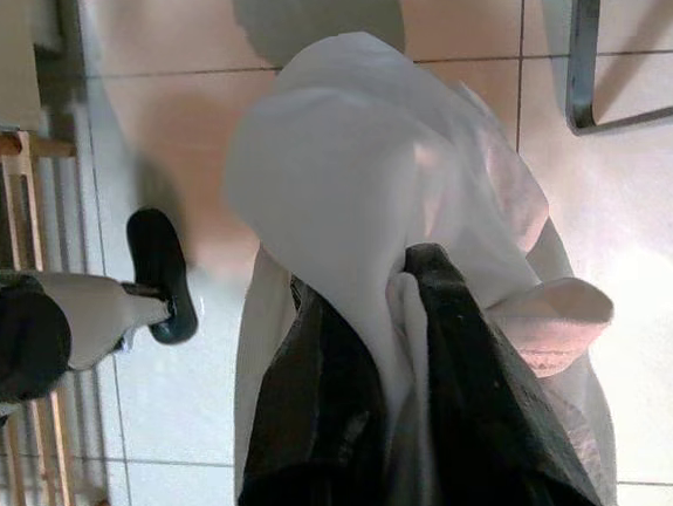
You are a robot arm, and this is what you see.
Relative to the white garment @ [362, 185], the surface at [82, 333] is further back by 31.3 cm.
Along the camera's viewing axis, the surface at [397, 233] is 8.1 cm out.
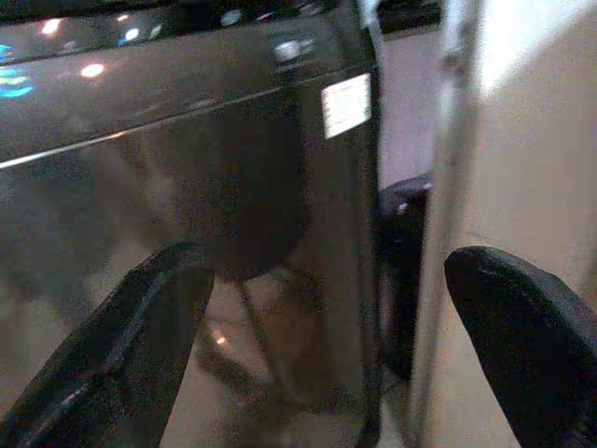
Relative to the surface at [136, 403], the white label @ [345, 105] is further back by 31.1 cm.
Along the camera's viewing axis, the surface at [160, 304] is 7.2 cm out.
